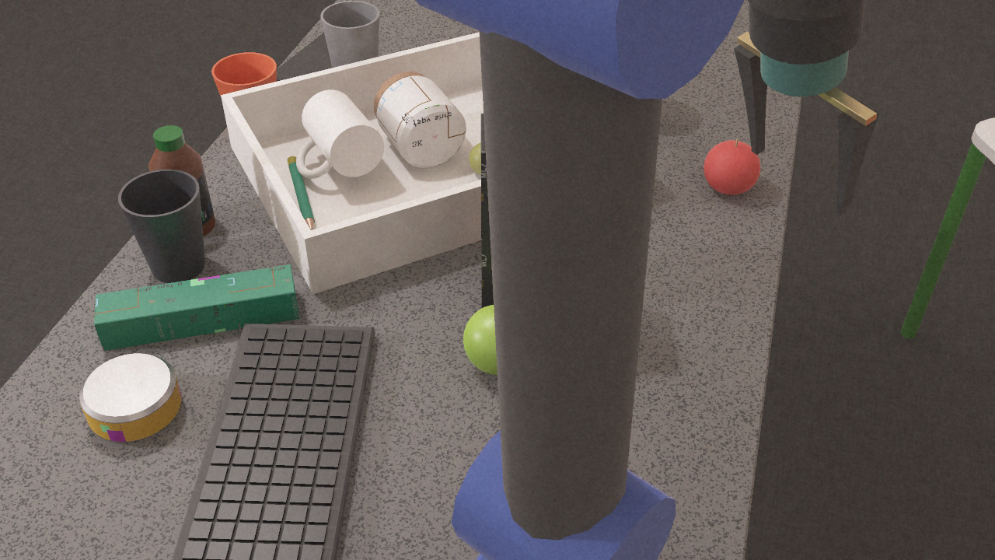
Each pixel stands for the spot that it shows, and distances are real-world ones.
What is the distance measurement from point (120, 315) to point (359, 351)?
236 millimetres

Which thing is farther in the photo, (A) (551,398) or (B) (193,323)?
(B) (193,323)

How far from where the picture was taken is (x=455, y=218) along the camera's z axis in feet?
3.64

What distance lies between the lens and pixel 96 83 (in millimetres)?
2586

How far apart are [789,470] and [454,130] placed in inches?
34.45

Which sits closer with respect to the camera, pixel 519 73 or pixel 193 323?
pixel 519 73

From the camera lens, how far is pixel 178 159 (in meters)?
1.08

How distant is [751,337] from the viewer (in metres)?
1.04

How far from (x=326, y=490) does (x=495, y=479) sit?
23.8 cm

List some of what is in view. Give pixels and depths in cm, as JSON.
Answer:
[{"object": "cup", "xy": [169, 232], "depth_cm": 103.5}, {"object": "mug", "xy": [339, 136], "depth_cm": 114.9}]

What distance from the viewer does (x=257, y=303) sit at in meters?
1.02

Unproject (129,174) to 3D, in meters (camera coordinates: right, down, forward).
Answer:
(-0.823, -0.236, 2.302)

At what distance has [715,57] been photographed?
1448 mm

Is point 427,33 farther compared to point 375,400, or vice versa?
point 427,33

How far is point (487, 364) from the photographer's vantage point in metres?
0.96

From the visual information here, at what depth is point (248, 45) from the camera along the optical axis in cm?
273.3

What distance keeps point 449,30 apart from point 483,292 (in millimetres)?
595

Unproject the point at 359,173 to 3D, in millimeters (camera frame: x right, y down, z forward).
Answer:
(-159, -123, 1187)
